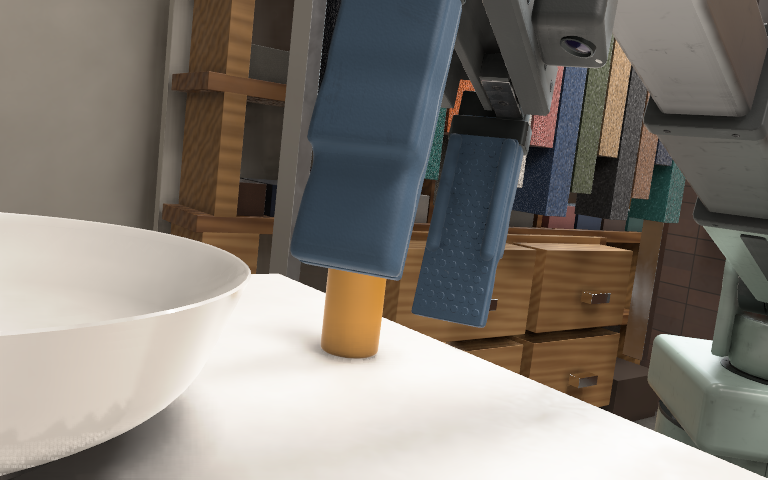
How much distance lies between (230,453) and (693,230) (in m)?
3.221

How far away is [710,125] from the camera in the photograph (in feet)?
1.537

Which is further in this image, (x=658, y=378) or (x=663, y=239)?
(x=663, y=239)

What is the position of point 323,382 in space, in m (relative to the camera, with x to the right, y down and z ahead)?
(-0.057, 0.134, 0.651)

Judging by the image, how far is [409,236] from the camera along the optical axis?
17.1 centimetres

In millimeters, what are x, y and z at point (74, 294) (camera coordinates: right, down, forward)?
(-296, 52, 659)

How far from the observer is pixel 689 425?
2.890ft

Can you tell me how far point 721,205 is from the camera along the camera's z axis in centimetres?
61.3

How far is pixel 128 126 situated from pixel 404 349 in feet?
6.202

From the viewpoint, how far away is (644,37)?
1.321ft

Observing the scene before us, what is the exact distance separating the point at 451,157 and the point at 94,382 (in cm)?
22.0

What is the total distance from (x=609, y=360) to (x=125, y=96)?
2182mm

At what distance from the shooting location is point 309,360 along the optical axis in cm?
71.4

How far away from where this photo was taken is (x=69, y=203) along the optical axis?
7.547 ft

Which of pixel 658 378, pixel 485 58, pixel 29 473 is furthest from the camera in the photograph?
pixel 658 378

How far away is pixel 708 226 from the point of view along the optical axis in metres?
0.650

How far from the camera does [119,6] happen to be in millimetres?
2294

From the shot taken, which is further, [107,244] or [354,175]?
[107,244]

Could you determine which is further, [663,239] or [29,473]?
[663,239]

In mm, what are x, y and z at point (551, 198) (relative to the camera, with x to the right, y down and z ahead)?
(524, -130, 2160)

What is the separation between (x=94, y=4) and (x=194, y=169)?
0.681m

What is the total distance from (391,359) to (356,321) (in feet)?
0.204

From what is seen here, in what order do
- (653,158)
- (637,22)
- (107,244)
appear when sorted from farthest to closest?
(653,158) → (107,244) → (637,22)
